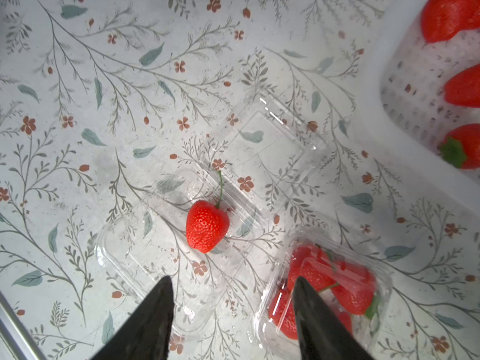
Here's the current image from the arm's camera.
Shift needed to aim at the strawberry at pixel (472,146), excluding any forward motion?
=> 21.3 centimeters to the right / 2.1 centimeters up
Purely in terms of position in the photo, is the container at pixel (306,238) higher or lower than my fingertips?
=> higher
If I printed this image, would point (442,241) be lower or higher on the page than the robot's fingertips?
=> higher
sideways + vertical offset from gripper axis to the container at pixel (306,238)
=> 7.3 centimeters to the right / 7.1 centimeters down
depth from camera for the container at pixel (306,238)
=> 22.1 centimeters
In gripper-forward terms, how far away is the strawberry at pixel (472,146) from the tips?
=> 11.7 centimeters
